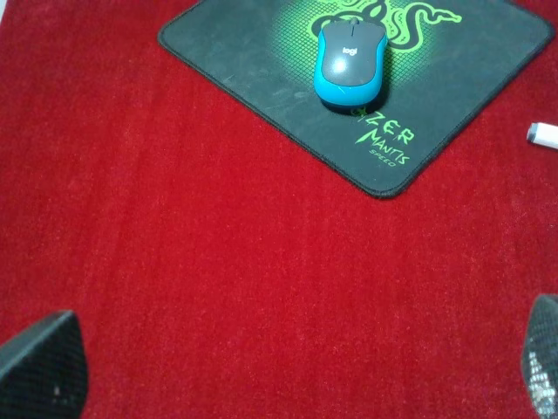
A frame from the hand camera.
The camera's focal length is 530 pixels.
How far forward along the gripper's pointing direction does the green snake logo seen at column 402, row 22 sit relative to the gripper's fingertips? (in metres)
Roughly 0.412 m ahead of the tips.

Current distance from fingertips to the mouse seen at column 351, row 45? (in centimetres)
34.5 cm in a straight line.

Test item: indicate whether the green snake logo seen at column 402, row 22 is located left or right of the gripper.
right

